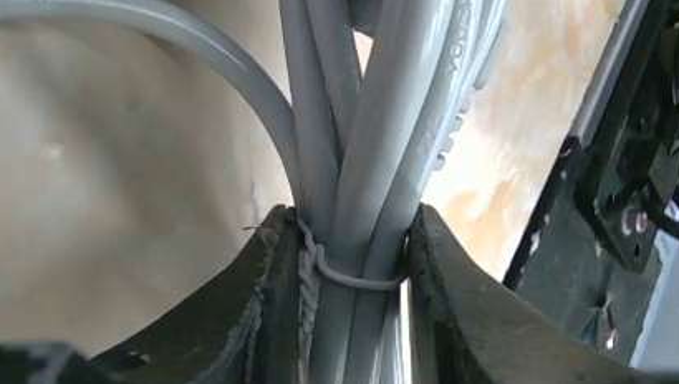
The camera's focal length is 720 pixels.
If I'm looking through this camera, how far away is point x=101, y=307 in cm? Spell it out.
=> fifteen centimetres
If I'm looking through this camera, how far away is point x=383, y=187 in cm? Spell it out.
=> twelve centimetres
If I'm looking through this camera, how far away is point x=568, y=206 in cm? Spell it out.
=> twenty-nine centimetres
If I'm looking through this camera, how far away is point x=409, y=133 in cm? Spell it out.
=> twelve centimetres
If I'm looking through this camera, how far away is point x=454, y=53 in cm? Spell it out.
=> twelve centimetres
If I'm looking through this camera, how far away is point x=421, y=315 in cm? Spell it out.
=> twelve centimetres
